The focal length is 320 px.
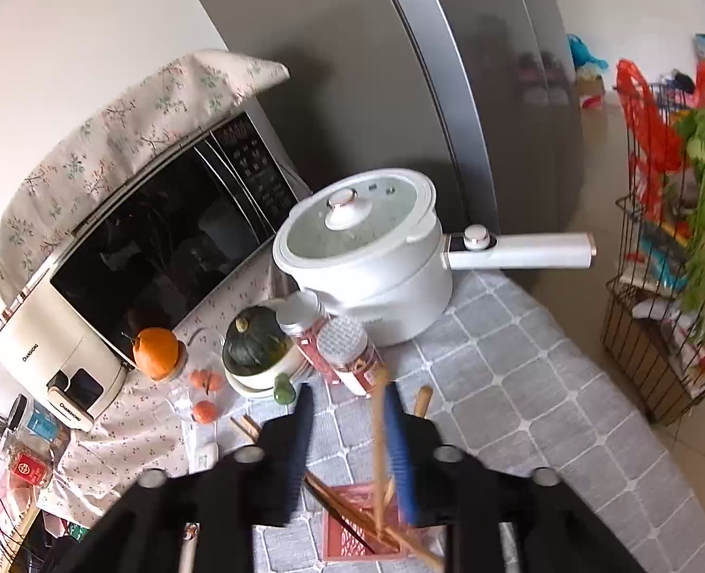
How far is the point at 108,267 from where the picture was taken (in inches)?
15.98

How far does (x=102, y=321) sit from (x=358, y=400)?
1.423 ft

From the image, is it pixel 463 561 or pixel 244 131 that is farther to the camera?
pixel 244 131

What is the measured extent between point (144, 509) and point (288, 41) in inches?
28.23

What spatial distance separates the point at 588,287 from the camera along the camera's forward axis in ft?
2.288

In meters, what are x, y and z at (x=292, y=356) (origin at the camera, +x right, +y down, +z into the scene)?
(-0.082, 0.094, 0.429)

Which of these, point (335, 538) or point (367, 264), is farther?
point (367, 264)

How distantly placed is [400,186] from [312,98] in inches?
14.05

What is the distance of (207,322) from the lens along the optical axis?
0.587 metres

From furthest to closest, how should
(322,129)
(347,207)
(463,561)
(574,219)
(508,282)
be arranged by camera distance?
(574,219), (322,129), (508,282), (347,207), (463,561)

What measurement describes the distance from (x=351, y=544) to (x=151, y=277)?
48.4 centimetres

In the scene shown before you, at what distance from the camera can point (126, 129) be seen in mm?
349

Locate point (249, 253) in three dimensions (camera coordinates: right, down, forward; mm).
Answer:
(-190, -64, 581)

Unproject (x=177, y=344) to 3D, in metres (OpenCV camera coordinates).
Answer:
(-0.262, 0.083, 0.431)

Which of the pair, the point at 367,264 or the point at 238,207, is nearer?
the point at 367,264

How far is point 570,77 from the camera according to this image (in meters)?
0.677

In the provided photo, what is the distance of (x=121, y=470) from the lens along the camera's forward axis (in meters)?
0.491

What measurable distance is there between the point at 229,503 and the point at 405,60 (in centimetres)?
53.7

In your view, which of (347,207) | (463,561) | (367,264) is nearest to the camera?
(463,561)

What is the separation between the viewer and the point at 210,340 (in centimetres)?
52.7

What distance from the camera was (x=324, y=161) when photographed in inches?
29.77

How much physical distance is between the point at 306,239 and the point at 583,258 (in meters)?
0.354

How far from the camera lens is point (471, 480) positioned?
65 millimetres
